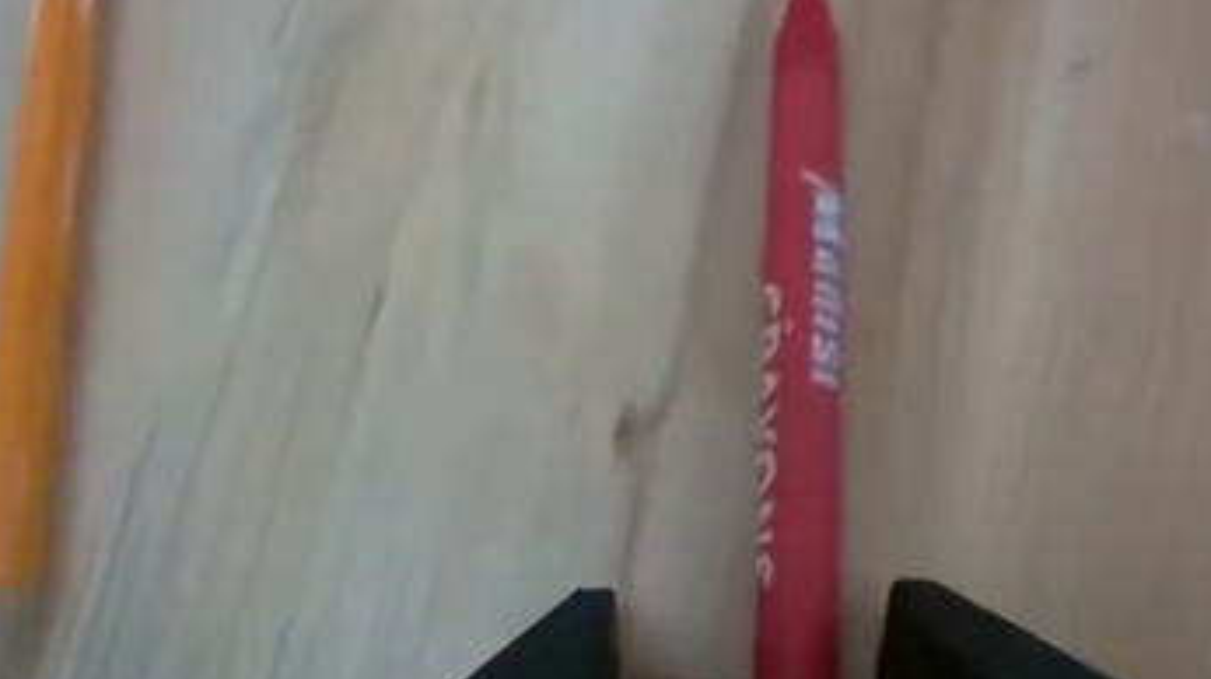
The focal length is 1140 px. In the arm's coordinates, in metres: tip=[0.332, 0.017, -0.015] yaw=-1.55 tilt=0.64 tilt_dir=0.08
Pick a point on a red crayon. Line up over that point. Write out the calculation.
Red crayon: at (799, 393)
Going straight down, the gripper lands at: (753, 636)
Error right in the picture ≈ 0.004 m
Error up in the picture ≈ 0.020 m
Picture right, in the arm's axes = (cos(yaw), sin(yaw)) = (cos(-1.55), sin(-1.55)) = (0.021, -1.000)
Picture up, in the arm's axes = (-sin(yaw), cos(yaw)) = (1.000, 0.021)
Move = error right * picture right + error up * picture up = 0.004 * (0.021, -1.000) + 0.020 * (1.000, 0.021) = (0.020, -0.004) m
Goal = tip + move = (0.332, 0.017) + (0.020, -0.004) = (0.352, 0.013) m
Distance to move = sqrt(0.020^2 + (-0.004)^2) = 0.02040 m
Lined up already (within 0.02 m)? 0.02040 >= 0.02, so no
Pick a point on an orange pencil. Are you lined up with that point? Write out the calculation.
Orange pencil: at (36, 253)
Going straight down, the gripper lands at: (753, 636)
Error right in the picture ≈ -0.073 m
Error up in the picture ≈ 0.039 m
Picture right, in the arm's axes = (cos(yaw), sin(yaw)) = (cos(-1.55), sin(-1.55)) = (0.021, -1.000)
Picture up, in the arm's axes = (-sin(yaw), cos(yaw)) = (1.000, 0.021)
Move = error right * picture right + error up * picture up = -0.073 * (0.021, -1.000) + 0.039 * (1.000, 0.021) = (0.037, 0.074) m
Goal = tip + move = (0.332, 0.017) + (0.037, 0.074) = (0.369, 0.091) m
Distance to move = sqrt(0.037^2 + 0.074^2) = 0.083 m
Lined up (within 0.02 m)? 0.083 >= 0.02, so no
